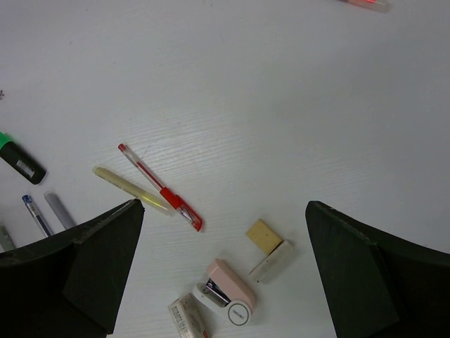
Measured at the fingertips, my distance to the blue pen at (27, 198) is 35.0 centimetres.
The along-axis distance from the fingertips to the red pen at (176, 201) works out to 9.7 centimetres.
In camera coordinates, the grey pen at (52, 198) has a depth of 36.2 centimetres.
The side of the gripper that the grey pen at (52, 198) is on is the left.
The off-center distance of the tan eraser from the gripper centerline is 4.0 centimetres to the right.
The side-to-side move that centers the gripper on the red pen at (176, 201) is 5.4 centimetres to the left.
